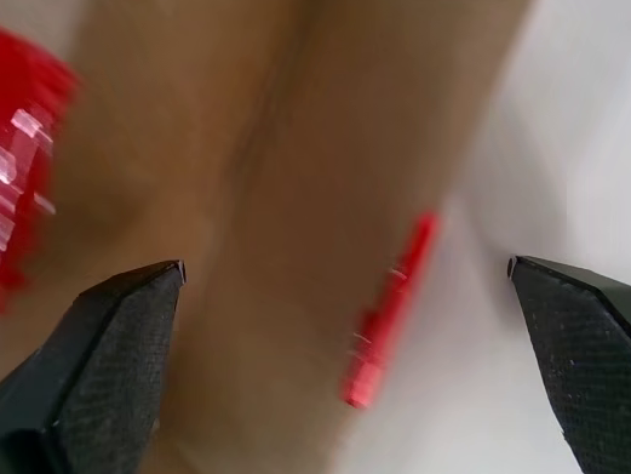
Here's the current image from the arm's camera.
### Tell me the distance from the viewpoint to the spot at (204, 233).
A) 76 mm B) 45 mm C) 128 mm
C

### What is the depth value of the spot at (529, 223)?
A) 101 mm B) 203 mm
A

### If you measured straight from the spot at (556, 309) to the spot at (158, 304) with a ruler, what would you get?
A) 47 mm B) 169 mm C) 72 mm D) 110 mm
C

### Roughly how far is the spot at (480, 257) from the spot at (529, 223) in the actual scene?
13 mm

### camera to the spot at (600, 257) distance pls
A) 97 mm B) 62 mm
A

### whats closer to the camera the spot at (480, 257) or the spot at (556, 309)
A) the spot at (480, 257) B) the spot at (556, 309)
B

